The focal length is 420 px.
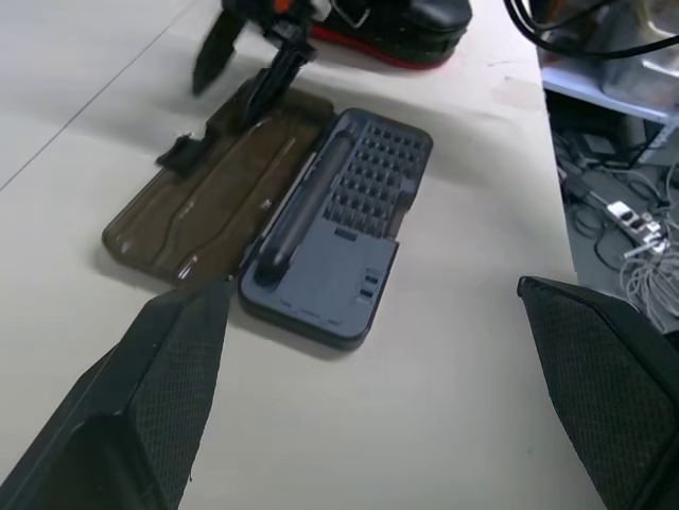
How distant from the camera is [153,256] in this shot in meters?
0.24

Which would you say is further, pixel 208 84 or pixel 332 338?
pixel 208 84

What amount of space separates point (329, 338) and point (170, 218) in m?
0.13

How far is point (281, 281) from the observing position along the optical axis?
243 millimetres

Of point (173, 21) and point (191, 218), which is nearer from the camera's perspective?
point (191, 218)

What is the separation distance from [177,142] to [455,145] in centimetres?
22.3

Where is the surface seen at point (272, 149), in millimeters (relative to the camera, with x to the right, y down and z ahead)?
(-50, -79, 308)

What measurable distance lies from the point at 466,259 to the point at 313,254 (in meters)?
0.10

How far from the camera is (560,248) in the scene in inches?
12.02

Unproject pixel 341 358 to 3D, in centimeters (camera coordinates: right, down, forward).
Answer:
(0.1, 5.7, 23.1)

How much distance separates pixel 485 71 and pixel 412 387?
14.17 inches

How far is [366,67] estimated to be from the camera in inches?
15.94

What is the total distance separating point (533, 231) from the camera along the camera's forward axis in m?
0.31

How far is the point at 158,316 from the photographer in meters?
0.07

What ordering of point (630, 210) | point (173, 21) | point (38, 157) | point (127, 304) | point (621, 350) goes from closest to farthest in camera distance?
point (621, 350) → point (127, 304) → point (38, 157) → point (173, 21) → point (630, 210)

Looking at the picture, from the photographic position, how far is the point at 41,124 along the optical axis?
1.000 ft

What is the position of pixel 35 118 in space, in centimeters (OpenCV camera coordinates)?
(-22.7, -10.3, 30.8)

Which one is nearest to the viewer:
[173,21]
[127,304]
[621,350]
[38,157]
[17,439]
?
[621,350]

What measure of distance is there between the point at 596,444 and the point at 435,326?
179 millimetres

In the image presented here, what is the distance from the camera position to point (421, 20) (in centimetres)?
38.9

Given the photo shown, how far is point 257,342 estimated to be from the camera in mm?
231

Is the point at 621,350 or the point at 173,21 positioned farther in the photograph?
the point at 173,21

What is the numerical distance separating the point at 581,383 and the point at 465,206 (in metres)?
0.25
